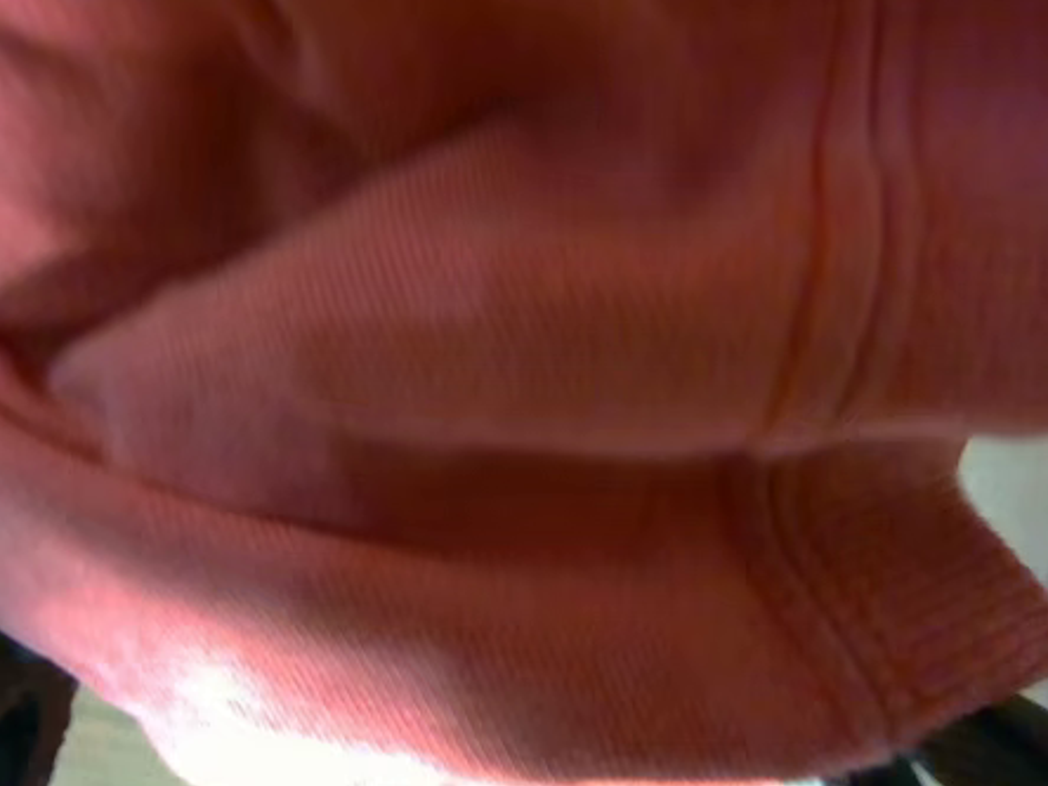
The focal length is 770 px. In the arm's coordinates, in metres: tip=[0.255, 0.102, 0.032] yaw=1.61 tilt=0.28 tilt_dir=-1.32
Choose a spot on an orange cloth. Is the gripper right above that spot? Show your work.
Orange cloth: pixel (473, 289)
Going straight down, the gripper lands at: (509, 445)
Gap right in the image ≈ 0.005 m (measured parallel to the ground, though from here the point appears left of the landing spot)
Gap up in the image ≈ 0.050 m
Image right, in the arm's axes = (cos(yaw), sin(yaw)) = (cos(1.61), sin(1.61)) = (-0.039, 0.999)
Image up, in the arm's axes = (-sin(yaw), cos(yaw)) = (-0.999, -0.039)
Move = gap right × image right + gap up × image up = 0.005 × (-0.039, 0.999) + 0.050 × (-0.999, -0.039) = (-0.050, 0.003) m
Target = tip + move = (0.255, 0.102) + (-0.050, 0.003) = (0.205, 0.105) m
Length of the move = √((-0.050)² + 0.003²) = 0.050 m
Lined up (within 0.02 m)? 0.050 ≥ 0.02, so no
